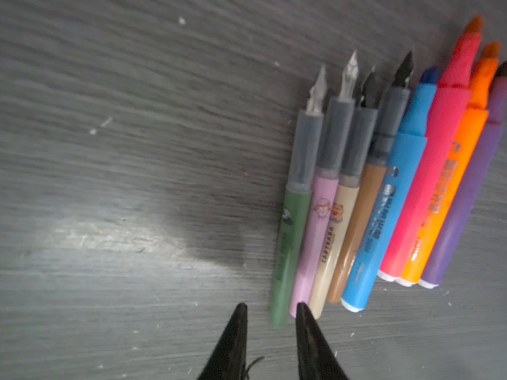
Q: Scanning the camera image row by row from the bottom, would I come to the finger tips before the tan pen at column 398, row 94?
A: yes
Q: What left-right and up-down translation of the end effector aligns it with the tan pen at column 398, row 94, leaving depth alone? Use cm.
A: right: 5.0 / up: 8.2
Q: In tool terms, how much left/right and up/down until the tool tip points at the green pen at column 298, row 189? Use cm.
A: right: 0.9 / up: 4.7
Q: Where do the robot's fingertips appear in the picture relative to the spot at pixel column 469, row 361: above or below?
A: above
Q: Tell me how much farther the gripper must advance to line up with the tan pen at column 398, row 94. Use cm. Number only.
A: 3.6
